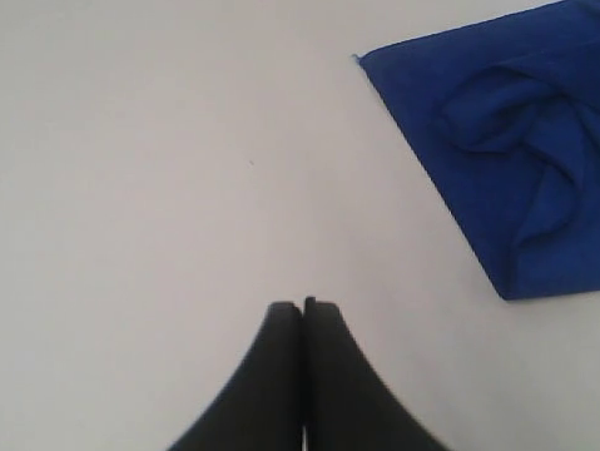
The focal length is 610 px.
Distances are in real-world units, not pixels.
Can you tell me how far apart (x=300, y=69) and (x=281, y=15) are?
0.087 meters

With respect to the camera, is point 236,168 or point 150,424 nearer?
point 150,424

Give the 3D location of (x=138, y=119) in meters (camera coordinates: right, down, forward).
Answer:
(-0.146, -0.095, 0.550)

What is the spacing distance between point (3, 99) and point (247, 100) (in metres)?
0.229

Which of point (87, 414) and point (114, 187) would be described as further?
point (114, 187)

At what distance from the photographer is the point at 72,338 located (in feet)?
1.414

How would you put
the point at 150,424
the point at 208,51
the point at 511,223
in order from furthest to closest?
the point at 208,51, the point at 511,223, the point at 150,424

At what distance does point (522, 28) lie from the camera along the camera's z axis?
58.2 cm

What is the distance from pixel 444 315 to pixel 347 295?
0.067 m

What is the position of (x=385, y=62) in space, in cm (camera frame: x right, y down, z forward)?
(8.0, -15.4, 57.3)

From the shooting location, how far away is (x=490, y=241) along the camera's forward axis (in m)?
0.457

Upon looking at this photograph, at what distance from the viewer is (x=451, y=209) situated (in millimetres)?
476

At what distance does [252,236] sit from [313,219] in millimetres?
49

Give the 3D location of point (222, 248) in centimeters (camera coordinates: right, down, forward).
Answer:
(-5.9, 1.7, 46.9)

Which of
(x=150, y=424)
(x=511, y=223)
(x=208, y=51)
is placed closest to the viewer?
(x=150, y=424)

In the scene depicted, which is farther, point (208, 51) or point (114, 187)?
point (208, 51)

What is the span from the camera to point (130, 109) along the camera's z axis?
0.558 meters

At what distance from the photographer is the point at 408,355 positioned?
0.416 m

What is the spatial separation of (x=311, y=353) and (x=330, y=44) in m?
0.542

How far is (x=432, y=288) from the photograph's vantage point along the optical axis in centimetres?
44.2

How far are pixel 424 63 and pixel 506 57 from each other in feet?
0.244

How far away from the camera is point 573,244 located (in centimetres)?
44.8

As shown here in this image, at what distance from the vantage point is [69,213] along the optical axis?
19.40 inches
